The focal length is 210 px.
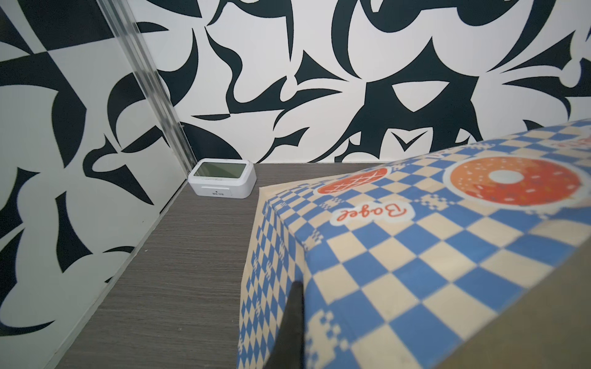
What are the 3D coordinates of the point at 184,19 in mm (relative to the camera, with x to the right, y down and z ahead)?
(-237, -292, 410)

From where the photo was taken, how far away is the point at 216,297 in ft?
1.006

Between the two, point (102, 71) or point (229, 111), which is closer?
point (102, 71)

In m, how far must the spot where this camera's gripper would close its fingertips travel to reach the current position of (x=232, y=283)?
0.273

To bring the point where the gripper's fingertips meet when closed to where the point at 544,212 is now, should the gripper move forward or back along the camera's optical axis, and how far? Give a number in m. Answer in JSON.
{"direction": "back", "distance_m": 0.027}

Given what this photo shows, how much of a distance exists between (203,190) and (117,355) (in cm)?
26.7

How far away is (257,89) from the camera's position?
0.480m

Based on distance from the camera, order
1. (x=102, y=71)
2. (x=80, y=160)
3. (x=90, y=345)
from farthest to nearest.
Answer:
(x=102, y=71) → (x=80, y=160) → (x=90, y=345)

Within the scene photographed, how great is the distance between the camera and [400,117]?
19.45 inches

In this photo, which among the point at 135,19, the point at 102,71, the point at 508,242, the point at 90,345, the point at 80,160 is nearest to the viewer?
the point at 508,242

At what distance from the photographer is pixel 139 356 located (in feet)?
0.856

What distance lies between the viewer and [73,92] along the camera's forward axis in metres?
0.337

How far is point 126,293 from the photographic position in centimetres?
32.0

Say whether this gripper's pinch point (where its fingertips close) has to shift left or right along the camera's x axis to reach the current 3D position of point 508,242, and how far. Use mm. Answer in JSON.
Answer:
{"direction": "right", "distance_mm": 61}

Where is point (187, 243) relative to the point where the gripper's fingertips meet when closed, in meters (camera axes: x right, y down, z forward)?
(-0.212, 0.065, 0.287)

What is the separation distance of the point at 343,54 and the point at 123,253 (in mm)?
595

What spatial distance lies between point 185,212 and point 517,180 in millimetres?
495

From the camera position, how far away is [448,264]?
5.9 cm

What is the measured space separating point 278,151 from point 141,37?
368 millimetres

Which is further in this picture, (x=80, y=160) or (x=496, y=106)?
(x=496, y=106)

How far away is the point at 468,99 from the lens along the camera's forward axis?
461 mm

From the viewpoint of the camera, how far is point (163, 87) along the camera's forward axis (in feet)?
1.595

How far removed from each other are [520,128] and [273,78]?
0.591 meters

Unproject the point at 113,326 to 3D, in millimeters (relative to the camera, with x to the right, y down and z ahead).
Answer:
(-266, 197, 288)

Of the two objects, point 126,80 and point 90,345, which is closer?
point 90,345

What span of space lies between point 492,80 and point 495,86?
0.055 ft

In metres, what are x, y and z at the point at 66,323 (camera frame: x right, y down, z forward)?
(-0.379, 0.219, 0.330)
